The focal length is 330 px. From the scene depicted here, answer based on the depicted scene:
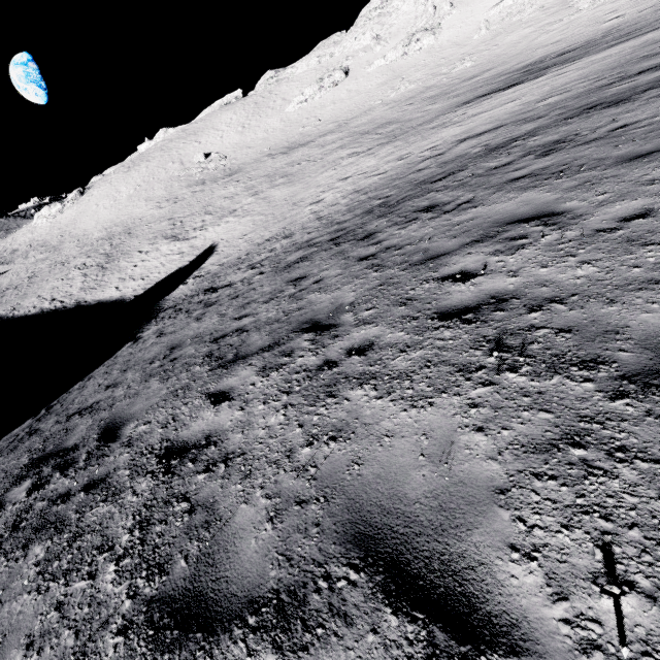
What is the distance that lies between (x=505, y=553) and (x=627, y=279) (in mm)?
3299

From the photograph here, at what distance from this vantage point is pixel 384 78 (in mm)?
52812

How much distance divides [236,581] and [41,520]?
368 cm

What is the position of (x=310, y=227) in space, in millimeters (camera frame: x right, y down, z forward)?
(-1004, -5403, 17375)

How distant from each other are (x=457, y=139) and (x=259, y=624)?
19.5m

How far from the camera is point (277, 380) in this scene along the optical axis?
4785 millimetres

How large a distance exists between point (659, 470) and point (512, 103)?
21623mm

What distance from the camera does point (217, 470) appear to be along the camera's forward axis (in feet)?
12.1

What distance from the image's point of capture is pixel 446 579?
1.95 meters

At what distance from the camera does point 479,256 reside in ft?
17.5

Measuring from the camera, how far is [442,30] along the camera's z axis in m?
51.6

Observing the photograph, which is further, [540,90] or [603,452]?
[540,90]

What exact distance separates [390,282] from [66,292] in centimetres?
4041

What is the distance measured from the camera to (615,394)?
2.49 metres

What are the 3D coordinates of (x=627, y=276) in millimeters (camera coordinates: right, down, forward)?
(3252, -581, 3607)

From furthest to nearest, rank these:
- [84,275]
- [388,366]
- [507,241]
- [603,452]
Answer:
[84,275], [507,241], [388,366], [603,452]

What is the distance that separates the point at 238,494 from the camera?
3.24m

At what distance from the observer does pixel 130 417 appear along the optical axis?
6.09m

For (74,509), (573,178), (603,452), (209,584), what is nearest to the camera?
(603,452)

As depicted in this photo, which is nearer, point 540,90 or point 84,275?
point 540,90

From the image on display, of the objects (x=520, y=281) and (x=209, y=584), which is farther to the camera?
(x=520, y=281)

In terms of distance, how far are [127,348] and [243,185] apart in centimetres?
3291

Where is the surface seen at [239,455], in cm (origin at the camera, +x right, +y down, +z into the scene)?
(-103, 143, 375)
